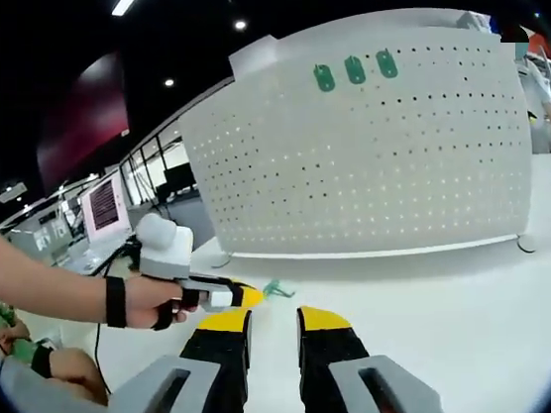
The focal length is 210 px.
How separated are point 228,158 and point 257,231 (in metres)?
0.164

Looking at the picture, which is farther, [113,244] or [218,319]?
[113,244]

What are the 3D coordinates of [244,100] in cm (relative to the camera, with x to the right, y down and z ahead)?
(-5.6, -19.4, 34.6)

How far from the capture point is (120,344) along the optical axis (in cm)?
25.0

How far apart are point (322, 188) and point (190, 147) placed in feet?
1.023

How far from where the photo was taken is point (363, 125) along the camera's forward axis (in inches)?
10.97

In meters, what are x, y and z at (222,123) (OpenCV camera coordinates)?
(-0.105, -0.166, 0.384)

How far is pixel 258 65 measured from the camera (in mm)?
2342

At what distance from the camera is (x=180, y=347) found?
0.247 m

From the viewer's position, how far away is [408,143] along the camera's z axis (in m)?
0.256

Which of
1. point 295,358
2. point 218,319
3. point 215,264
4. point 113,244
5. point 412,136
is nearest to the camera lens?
point 218,319

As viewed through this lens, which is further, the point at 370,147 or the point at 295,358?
the point at 370,147

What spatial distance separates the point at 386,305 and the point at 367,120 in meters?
0.266

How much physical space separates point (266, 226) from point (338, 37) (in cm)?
282.3

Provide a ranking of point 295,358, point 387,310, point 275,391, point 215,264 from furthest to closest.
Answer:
point 215,264 > point 387,310 > point 295,358 > point 275,391

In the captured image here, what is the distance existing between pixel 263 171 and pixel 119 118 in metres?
0.485

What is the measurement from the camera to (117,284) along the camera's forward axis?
7.04 inches

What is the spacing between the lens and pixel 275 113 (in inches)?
13.09

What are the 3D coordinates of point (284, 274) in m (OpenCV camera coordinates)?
(0.018, 0.130, 0.383)

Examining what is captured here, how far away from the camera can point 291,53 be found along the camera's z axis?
2.290 metres

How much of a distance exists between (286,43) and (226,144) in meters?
2.848

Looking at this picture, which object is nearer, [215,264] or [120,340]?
[120,340]

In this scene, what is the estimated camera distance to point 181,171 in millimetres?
2744
